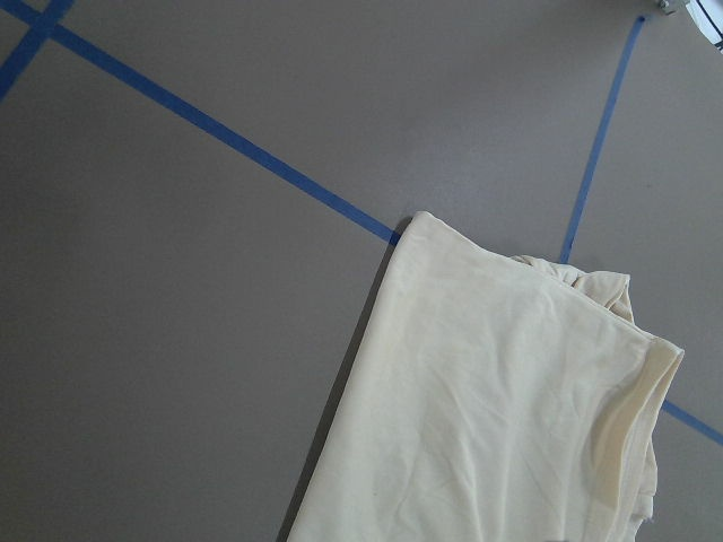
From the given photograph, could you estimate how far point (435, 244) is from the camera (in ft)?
1.26

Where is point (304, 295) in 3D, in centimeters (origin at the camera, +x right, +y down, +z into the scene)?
(-3.8, 1.4, 34.4)

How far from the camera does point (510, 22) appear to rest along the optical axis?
1.476 feet

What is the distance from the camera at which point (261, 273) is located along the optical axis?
33.3 centimetres

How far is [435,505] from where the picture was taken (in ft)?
1.21

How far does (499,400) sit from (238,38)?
1.036ft

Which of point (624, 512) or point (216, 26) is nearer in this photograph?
point (216, 26)

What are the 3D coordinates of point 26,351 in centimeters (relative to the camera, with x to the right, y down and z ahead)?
(-17.6, 4.1, 27.5)

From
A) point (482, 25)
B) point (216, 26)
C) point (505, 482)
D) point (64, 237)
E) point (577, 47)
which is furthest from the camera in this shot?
point (577, 47)

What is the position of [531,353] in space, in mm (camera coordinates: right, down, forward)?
(134, 63, 414)

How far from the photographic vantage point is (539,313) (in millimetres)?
418

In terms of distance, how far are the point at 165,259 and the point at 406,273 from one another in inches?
6.32

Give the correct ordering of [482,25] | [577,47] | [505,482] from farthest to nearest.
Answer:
1. [577,47]
2. [482,25]
3. [505,482]

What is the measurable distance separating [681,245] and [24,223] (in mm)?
549

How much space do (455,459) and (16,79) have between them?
363mm

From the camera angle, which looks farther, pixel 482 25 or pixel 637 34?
pixel 637 34

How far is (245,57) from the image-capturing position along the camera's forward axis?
1.130ft

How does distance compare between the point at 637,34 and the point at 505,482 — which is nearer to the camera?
the point at 505,482

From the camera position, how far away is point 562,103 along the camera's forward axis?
466 millimetres

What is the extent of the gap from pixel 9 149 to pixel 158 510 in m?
0.21

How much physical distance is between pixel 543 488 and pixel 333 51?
1.199 feet

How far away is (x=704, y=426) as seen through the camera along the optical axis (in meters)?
0.51

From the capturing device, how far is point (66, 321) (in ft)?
0.93
